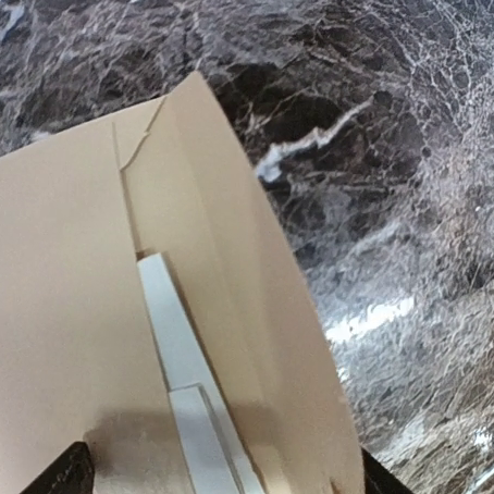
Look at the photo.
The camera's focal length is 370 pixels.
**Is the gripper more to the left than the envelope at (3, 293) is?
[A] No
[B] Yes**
[A]

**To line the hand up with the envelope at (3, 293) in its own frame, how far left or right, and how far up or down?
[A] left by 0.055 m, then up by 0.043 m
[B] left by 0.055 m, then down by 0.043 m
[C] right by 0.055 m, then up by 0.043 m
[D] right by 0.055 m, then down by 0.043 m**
[A]

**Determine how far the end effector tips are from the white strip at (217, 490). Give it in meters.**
0.016 m

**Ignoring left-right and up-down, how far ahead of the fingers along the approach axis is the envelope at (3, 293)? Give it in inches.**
0.6 in

